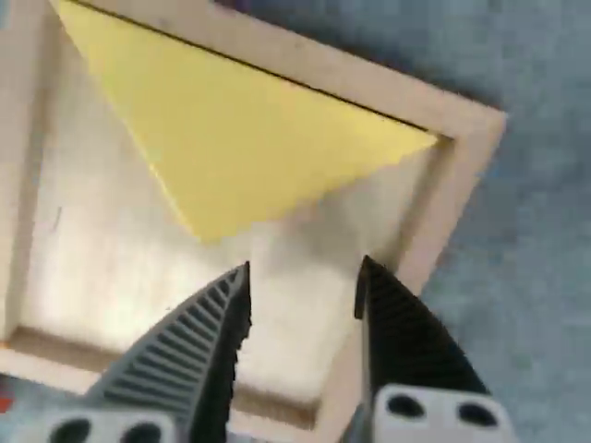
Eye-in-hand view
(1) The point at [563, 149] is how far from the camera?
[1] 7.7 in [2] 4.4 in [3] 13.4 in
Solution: [2] 4.4 in
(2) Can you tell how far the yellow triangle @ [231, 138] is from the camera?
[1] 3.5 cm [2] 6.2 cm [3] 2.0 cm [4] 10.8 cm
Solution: [4] 10.8 cm
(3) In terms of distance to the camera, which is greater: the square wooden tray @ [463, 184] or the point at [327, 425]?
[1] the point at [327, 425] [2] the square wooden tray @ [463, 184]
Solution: [1] the point at [327, 425]
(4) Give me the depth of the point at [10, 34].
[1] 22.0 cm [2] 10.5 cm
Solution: [2] 10.5 cm
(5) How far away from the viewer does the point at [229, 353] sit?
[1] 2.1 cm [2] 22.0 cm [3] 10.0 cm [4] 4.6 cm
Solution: [3] 10.0 cm
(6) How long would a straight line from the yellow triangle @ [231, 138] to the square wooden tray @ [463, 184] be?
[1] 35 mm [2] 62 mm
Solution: [2] 62 mm
